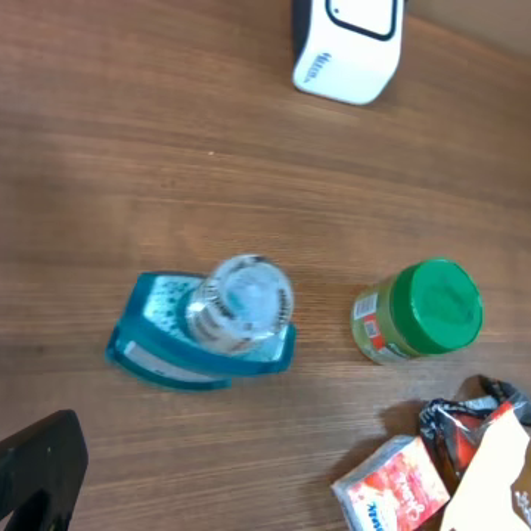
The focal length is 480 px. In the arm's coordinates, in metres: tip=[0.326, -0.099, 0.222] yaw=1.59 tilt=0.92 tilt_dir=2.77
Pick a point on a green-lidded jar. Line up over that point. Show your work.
Green-lidded jar: pixel (419, 310)
Spot straight below the gripper: (150, 445)
Gap right in the image ≈ 0.149 m
Gap up in the image ≈ 0.086 m
Image right, in the arm's axes = (cos(yaw), sin(yaw)) = (cos(1.59), sin(1.59)) = (-0.019, 1.000)
Image up, in the arm's axes = (-sin(yaw), cos(yaw)) = (-1.000, -0.019)
Move = gap right × image right + gap up × image up = 0.149 × (-0.019, 1.000) + 0.086 × (-1.000, -0.019) = (-0.089, 0.147) m
Goal = tip + move = (0.326, -0.099) + (-0.089, 0.147) = (0.237, 0.048) m
Length of the move = √((-0.089)² + 0.147²) = 0.172 m
Lined up before the move (within 0.02 m)? 0.172 ≥ 0.02, so no
